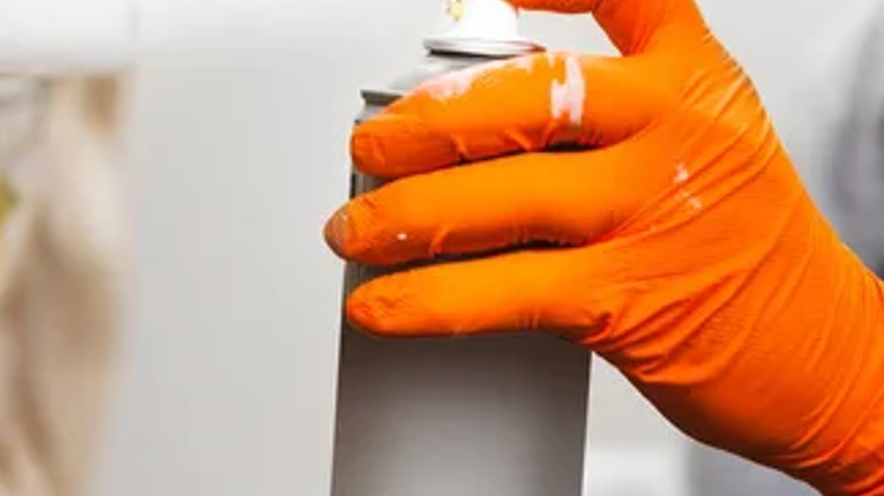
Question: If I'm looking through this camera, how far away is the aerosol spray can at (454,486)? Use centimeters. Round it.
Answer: 71 cm

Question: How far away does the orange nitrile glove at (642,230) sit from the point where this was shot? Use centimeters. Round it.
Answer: 71 cm

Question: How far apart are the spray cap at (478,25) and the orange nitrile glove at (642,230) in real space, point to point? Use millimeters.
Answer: 68 mm

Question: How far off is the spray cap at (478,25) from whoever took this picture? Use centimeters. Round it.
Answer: 71 cm

